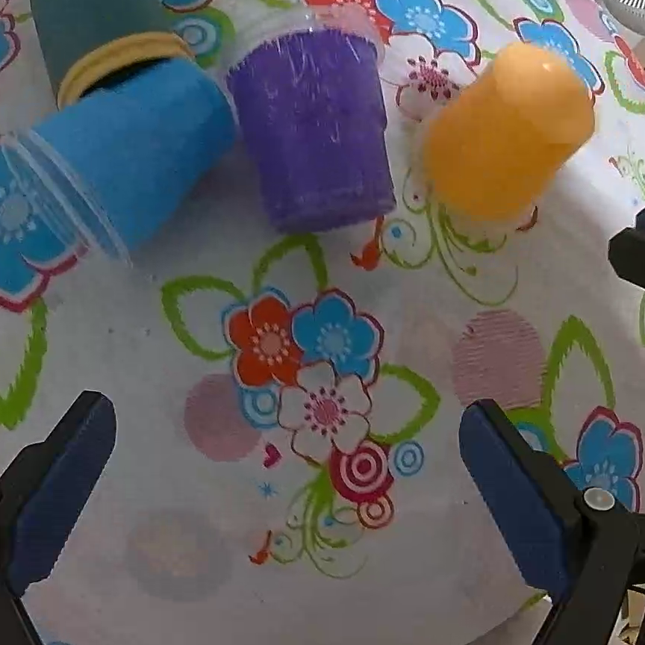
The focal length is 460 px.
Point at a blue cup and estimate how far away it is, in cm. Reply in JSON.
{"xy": [112, 165], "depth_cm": 14.6}
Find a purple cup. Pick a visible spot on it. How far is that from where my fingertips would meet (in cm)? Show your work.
Where the fingertips would meet: pixel (282, 388), depth ≈ 13.1 cm
Purple cup: pixel (302, 80), depth ≈ 16.1 cm
Ahead = object depth - fingertip depth = 16.1 - 13.1 = 3.0 cm
Right of the fingertips ≈ 0.7 cm
Down from the fingertips ≈ -10.5 cm
Total distance = √(ahead² + right² + down²) = √(3.0² + 0.7² + (-10.5)²) = 10.9 cm
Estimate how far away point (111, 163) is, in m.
0.146
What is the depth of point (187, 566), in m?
0.168
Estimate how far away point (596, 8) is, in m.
0.304
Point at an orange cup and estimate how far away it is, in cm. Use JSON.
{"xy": [493, 151], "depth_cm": 17.2}
